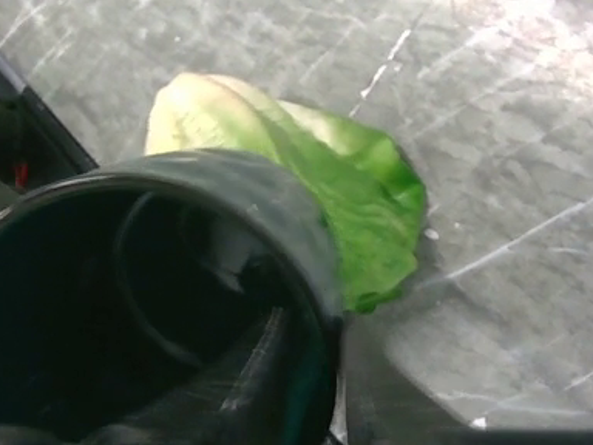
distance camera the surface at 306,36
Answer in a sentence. I'd estimate 38 cm.
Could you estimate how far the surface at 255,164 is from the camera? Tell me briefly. Somewhere near 16 cm.
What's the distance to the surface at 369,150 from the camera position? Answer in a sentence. I'd say 34 cm.
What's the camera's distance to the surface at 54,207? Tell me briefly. 16 cm.
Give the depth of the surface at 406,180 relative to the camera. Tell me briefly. Roughly 33 cm.
